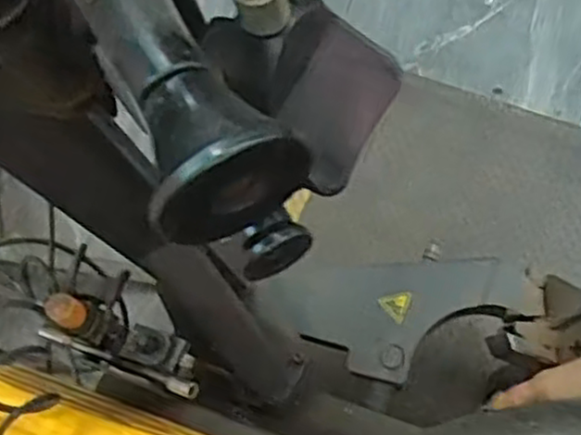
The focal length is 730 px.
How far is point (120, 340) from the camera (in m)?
0.787
